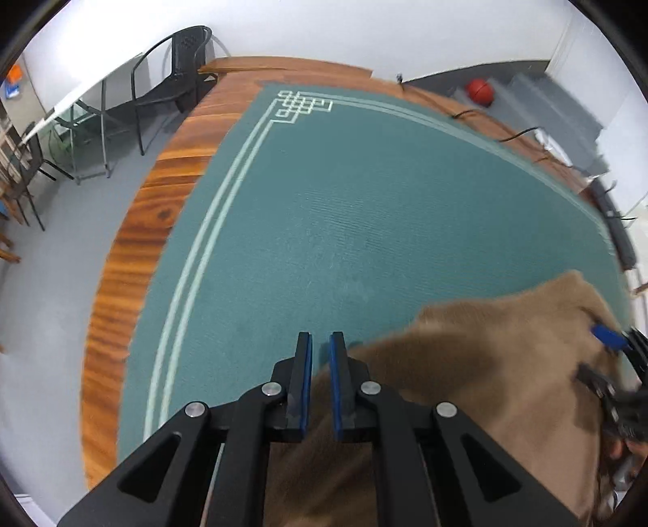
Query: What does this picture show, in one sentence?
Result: A wide-angle view past black gripper jaws shows a wooden table with a green mat and a crumpled brown cloth on it, with chairs and steps in the background.
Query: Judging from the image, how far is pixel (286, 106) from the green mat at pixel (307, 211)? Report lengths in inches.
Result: 7.0 inches.
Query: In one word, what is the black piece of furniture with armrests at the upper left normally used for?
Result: Sitting
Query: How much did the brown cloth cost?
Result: The photo doesn't show what the cloth cost, so I can't tell.
